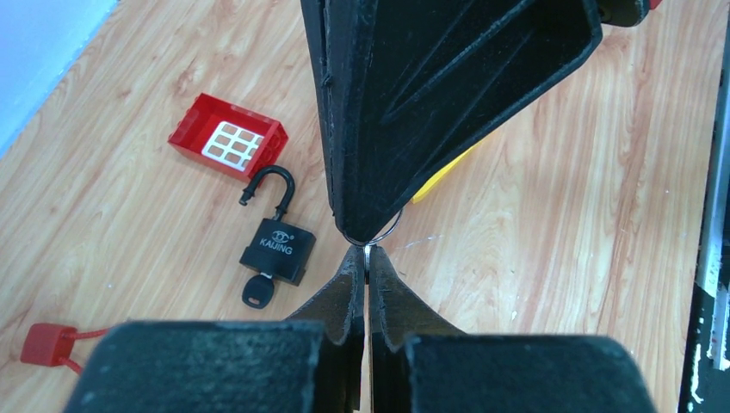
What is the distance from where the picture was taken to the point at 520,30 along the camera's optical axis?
0.292 ft

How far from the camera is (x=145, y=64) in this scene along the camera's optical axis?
0.44 metres

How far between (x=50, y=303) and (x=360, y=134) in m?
0.42

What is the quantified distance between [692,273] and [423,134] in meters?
0.36

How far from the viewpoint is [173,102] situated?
1.384ft

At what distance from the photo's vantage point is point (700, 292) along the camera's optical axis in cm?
32.0

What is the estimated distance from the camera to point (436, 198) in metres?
0.36

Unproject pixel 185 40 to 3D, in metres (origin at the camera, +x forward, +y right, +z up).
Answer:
(0.451, -0.228, 0.207)

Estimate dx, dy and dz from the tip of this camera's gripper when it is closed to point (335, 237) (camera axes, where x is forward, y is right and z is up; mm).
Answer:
(208, -33, -9)

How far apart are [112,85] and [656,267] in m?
0.60

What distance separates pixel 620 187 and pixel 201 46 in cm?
48.7

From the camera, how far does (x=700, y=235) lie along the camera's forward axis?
33.7 centimetres

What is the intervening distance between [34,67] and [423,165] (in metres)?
0.55

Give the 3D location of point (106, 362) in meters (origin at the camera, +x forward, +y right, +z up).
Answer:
(0.033, -0.024, -0.014)

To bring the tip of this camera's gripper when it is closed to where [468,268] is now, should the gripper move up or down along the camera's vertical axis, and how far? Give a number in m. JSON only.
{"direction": "down", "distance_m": 0.036}

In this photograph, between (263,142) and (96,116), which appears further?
(96,116)

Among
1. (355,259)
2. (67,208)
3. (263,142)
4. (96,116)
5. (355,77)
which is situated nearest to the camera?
(355,77)

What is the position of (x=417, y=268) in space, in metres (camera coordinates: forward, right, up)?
(0.343, 0.042, -0.053)

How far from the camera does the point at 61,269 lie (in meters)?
0.37

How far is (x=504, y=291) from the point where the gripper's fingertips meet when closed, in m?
0.22

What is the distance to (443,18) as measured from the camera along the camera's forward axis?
79mm

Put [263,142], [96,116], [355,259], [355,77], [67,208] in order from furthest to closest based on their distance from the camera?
[96,116] → [67,208] → [263,142] → [355,259] → [355,77]

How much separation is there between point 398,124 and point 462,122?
0.02 m

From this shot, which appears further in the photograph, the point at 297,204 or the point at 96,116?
the point at 96,116

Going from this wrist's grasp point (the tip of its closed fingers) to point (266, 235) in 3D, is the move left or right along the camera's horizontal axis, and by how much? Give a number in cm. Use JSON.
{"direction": "left", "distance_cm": 9.4}

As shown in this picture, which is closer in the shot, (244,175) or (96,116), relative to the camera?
(244,175)

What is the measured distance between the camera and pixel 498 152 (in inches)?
14.74
